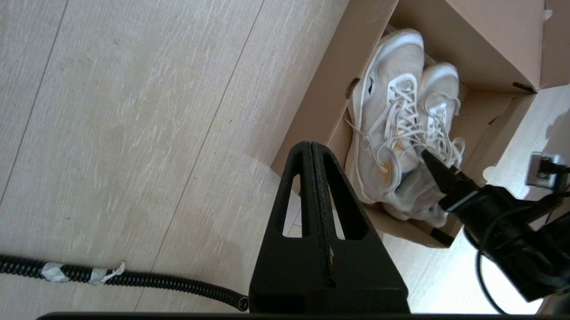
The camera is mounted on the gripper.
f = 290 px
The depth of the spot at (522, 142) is 73cm.
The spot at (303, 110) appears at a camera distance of 47cm.
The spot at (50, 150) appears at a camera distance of 38cm.
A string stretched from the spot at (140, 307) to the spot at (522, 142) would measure 93cm.
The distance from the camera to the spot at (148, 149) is 42cm.
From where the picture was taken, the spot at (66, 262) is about 42cm away.
